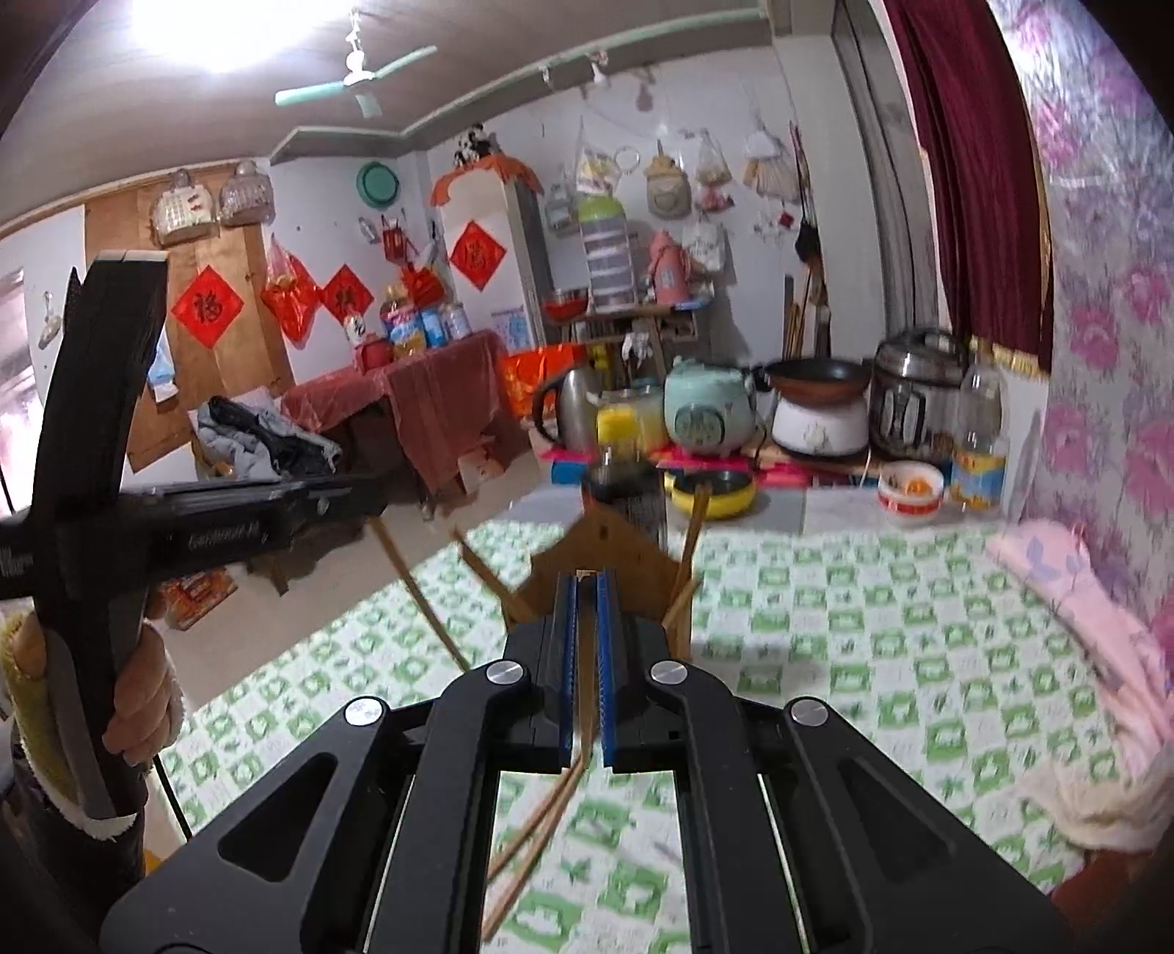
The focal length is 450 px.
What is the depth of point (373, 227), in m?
2.495
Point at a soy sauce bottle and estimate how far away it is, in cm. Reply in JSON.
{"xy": [625, 481], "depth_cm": 37.2}
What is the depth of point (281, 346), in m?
2.050
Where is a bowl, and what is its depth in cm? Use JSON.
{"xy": [910, 508], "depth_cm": 56.4}
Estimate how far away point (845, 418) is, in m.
0.818
